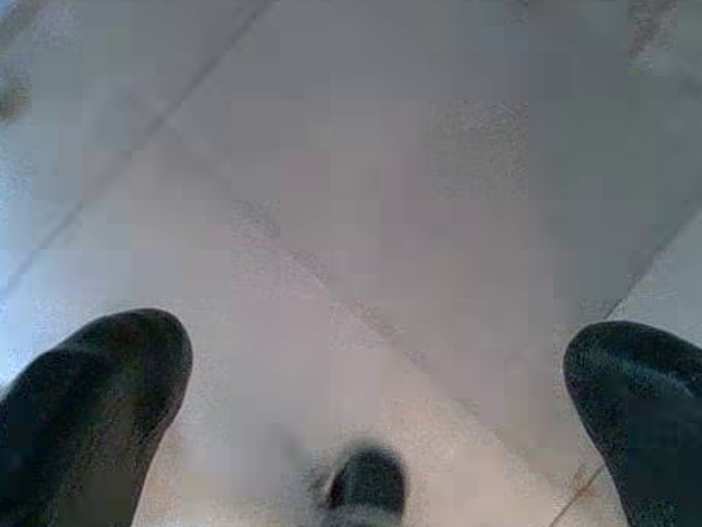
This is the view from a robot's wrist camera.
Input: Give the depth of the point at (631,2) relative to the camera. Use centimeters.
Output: approx. 68.3 centimetres
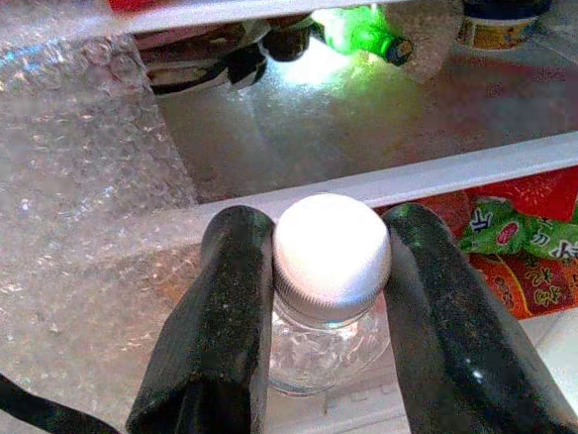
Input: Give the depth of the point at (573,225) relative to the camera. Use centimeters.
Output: approx. 39.8 centimetres
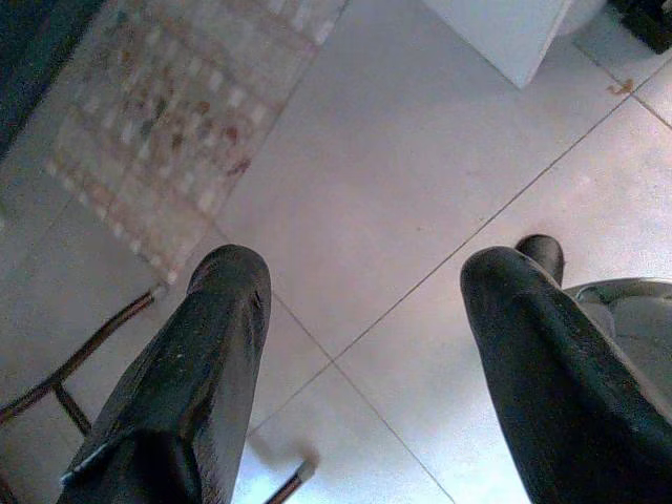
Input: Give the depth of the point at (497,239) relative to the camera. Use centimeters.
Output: approx. 59.7 centimetres
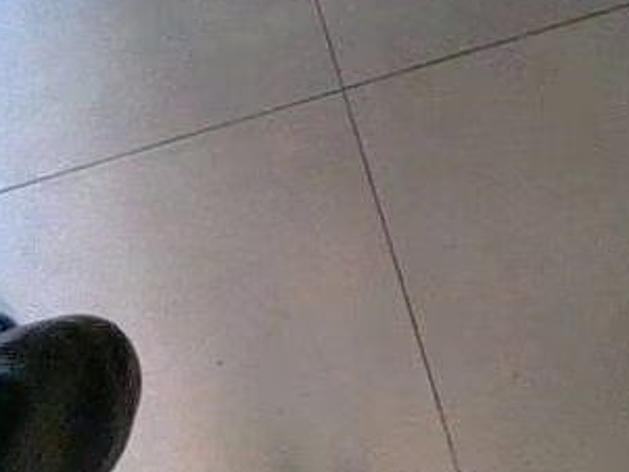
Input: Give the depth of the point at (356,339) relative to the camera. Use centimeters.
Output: approx. 63.3 centimetres
